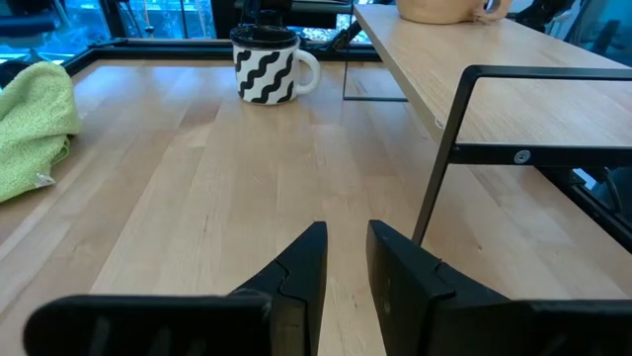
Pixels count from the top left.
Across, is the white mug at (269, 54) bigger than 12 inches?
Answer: No
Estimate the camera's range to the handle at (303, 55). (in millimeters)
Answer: Approx. 500 millimeters
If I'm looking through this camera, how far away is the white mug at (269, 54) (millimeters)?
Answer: Approx. 472 millimeters
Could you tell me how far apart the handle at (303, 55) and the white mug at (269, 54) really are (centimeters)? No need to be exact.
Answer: Approx. 6 centimeters
